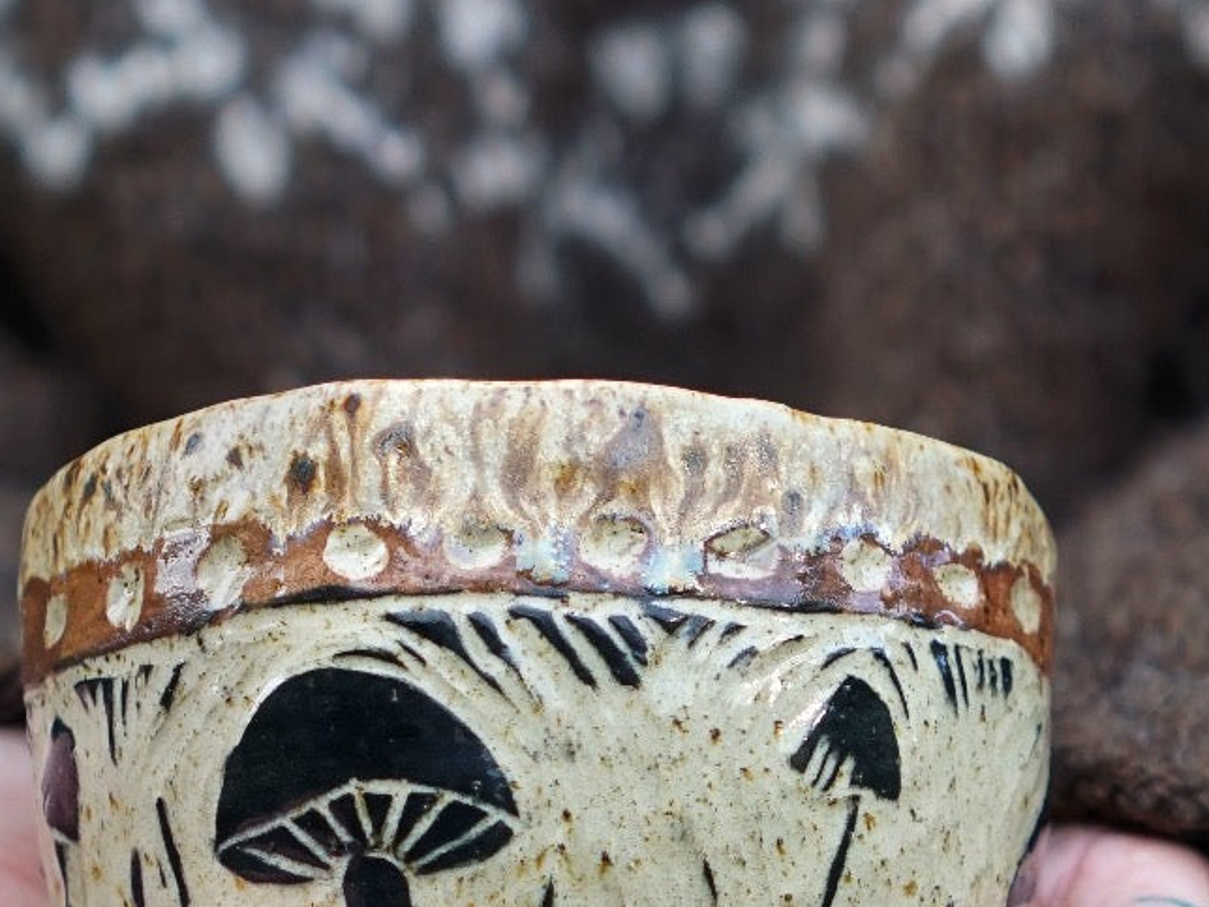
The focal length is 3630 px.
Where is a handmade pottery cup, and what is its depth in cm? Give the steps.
Pixel: (539, 763)
Opposite edges: (30, 718), (1035, 815)
Span in the image = √((1035 - 30)² + (815 - 718)²) = 1010 px
Actual span ≈ 10.3 cm
Depth = focal length × actual span / span in the image = 3630 × 10.3 / 1010 = 37.0 cm
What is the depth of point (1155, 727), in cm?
43.3
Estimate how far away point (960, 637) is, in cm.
38.0
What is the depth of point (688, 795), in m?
0.37
